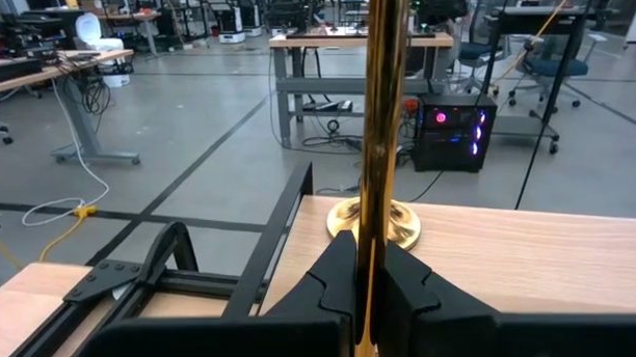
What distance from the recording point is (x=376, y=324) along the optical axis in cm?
8.3

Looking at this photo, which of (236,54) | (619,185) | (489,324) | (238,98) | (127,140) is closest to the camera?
(489,324)

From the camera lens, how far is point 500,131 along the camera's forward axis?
268.5cm

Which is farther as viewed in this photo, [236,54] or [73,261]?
[236,54]

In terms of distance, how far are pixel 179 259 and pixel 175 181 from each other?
2.088m

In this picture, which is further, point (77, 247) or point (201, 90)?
point (201, 90)

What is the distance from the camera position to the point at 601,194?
197.7 centimetres

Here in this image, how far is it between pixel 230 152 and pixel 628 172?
281.9cm

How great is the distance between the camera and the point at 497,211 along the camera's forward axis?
0.820ft

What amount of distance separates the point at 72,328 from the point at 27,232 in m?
2.159

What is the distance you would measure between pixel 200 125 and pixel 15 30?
1399 mm

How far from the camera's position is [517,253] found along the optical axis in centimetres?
21.0

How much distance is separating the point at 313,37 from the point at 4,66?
1682 mm

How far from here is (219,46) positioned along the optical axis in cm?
590.4

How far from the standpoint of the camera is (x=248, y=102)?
374.1 centimetres

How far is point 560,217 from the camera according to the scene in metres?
0.239

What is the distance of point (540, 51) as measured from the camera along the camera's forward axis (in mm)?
2927

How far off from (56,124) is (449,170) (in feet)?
12.514

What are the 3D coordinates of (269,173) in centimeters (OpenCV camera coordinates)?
(-33.9, -3.3, 237.9)

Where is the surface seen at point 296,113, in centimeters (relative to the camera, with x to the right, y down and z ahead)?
(-18.3, -56.1, 292.5)

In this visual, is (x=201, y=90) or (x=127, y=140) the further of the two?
(x=201, y=90)

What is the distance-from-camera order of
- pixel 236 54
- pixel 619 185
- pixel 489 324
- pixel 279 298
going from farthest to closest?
pixel 236 54
pixel 619 185
pixel 279 298
pixel 489 324

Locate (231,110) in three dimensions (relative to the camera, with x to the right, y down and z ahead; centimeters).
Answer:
(-90.6, -71.2, 353.9)
